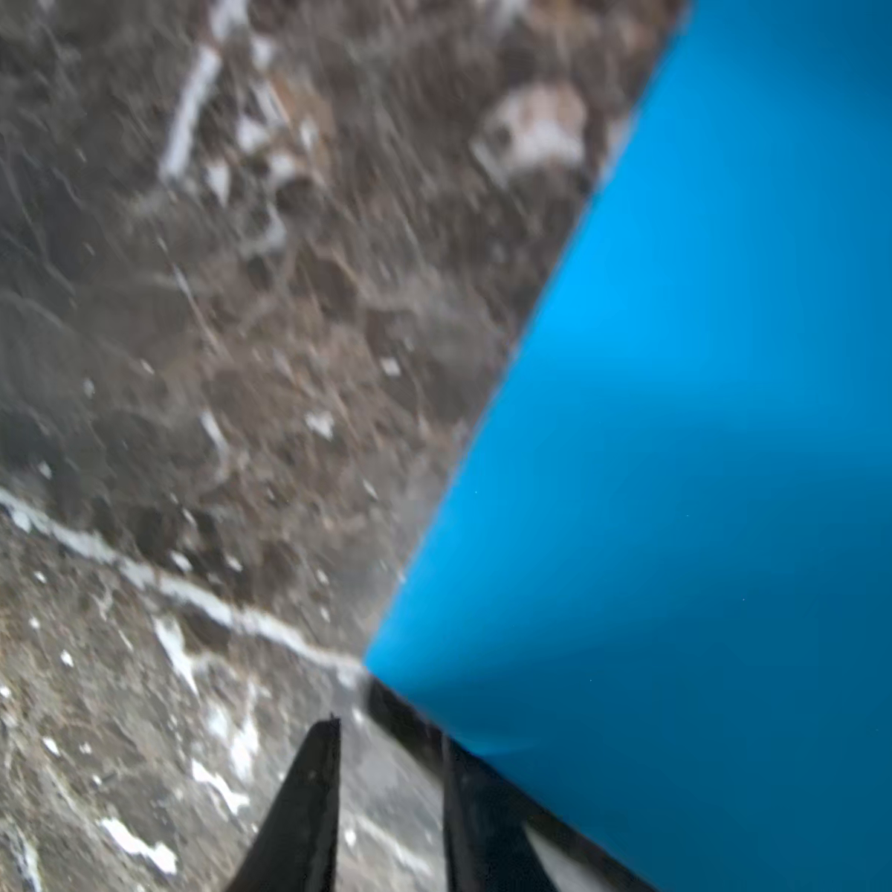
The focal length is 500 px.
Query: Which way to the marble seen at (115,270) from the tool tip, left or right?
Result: That's left.
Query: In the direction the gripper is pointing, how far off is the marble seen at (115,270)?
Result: Approx. 63 millimetres.
